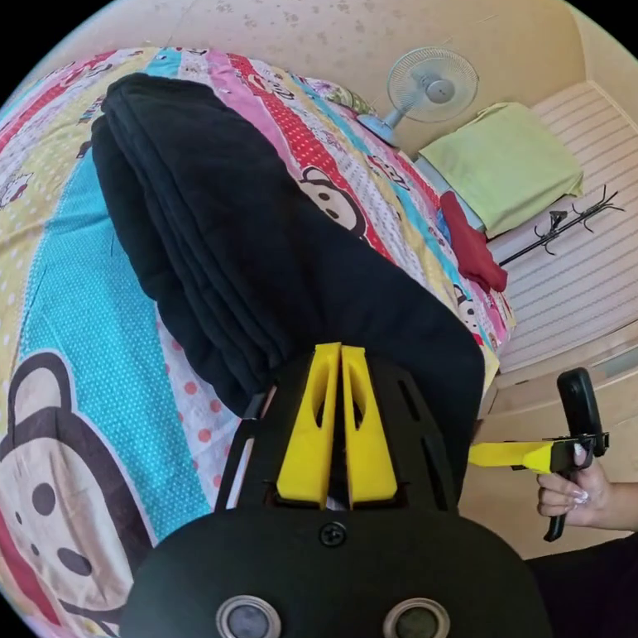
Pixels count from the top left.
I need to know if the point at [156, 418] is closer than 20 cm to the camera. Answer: Yes
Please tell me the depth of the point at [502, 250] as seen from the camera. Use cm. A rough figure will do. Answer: 205 cm
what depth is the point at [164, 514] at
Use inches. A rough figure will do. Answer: 4 in
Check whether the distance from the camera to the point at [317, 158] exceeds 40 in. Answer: No
